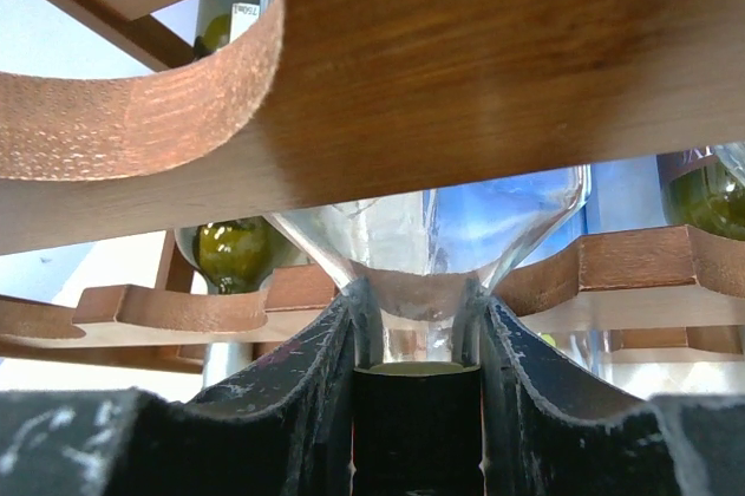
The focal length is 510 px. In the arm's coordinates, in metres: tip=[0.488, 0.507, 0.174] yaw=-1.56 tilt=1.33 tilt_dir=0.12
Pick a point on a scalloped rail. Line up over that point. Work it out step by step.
Scalloped rail: pixel (596, 44)
Spot straight below the gripper: (422, 294)
Offset right in the picture: about 0.059 m
Offset up in the picture: about -0.015 m (measured in the arm's xy plane; from this camera angle, the point appears above the landing spot)
Picture right, in the arm's axes = (cos(yaw), sin(yaw)) = (cos(-1.56), sin(-1.56)) = (0.011, -1.000)
Picture up, in the arm's axes = (-sin(yaw), cos(yaw)) = (1.000, 0.011)
Move = offset right * picture right + offset up * picture up = 0.059 * (0.011, -1.000) + (-0.015) * (1.000, 0.011) = (-0.014, -0.059) m
New position = tip + move = (0.488, 0.507) + (-0.014, -0.059) = (0.474, 0.448) m
Distance to move = sqrt((-0.014)^2 + (-0.059)^2) = 0.061 m
Lined up already (within 0.02 m)? 0.061 >= 0.02, so no
